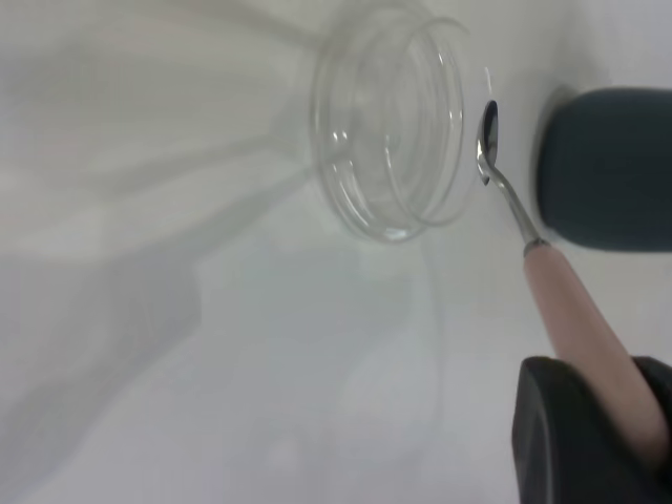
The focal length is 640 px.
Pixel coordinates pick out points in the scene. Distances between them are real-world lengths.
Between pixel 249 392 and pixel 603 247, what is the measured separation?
0.792ft

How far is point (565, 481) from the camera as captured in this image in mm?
88

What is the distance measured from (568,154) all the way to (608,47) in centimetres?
12.7

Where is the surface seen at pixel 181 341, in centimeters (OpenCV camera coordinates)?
(-4.8, 2.5, 19.1)

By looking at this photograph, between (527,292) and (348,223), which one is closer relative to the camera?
(348,223)

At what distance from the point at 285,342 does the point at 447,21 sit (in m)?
0.154

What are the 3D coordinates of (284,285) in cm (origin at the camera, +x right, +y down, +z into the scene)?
(-2.0, 0.9, 22.2)

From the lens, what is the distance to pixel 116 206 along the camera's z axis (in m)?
0.169

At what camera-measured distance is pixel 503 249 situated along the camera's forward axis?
350mm

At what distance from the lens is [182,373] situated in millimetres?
194

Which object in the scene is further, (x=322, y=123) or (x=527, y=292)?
(x=527, y=292)

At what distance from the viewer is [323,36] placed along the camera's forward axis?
0.219m

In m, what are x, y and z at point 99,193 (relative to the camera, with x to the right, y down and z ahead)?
(-0.062, -0.017, 0.165)

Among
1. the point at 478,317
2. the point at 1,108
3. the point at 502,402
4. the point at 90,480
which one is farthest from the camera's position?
the point at 502,402

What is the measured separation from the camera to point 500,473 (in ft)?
1.264

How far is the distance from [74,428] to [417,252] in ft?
0.530

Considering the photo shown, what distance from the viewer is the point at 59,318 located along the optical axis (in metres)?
0.161

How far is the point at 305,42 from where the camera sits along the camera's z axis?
213mm

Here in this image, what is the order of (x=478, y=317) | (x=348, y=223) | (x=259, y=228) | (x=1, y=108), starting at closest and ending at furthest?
(x=1, y=108), (x=259, y=228), (x=348, y=223), (x=478, y=317)

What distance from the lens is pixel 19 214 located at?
15.0 centimetres

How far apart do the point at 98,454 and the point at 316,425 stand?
0.092m

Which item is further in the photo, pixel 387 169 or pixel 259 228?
pixel 387 169

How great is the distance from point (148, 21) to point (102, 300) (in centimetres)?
7.4
